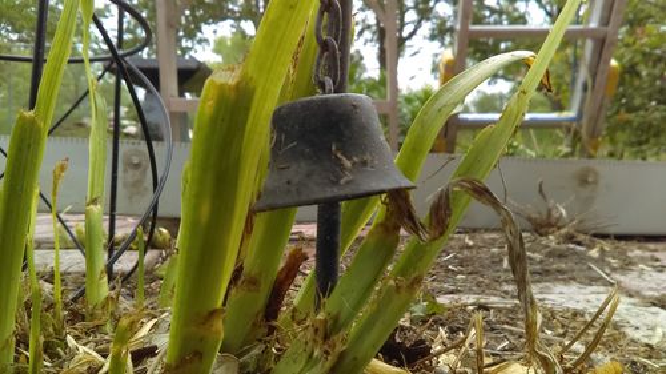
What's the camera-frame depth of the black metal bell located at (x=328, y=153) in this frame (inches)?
18.5in

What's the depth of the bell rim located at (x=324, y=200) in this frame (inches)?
17.5in

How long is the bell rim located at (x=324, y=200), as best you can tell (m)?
0.073m

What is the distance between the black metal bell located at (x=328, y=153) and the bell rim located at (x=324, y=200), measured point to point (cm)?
3.2cm

